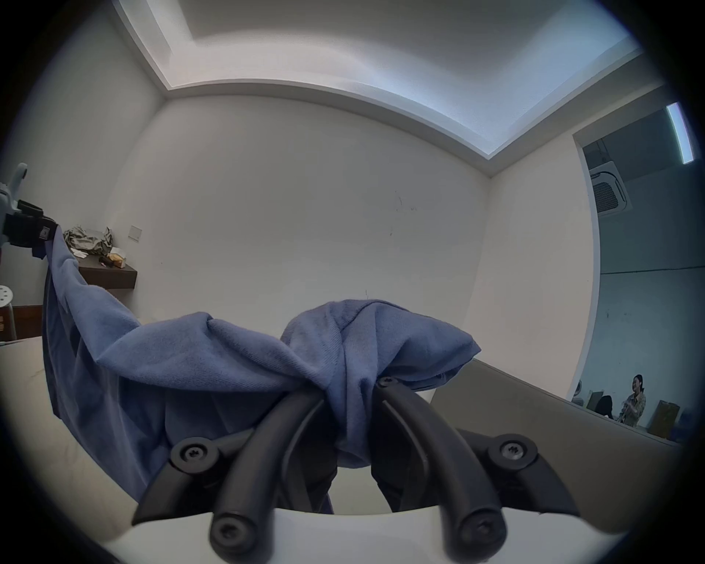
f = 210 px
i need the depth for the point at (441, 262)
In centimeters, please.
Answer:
124.4 cm
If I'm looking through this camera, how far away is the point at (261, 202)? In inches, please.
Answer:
44.1 in
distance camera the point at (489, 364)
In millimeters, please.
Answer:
909 mm
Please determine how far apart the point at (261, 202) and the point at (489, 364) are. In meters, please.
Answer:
1.588 m
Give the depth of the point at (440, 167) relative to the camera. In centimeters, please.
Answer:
127.1 cm
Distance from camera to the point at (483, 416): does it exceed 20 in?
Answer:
yes
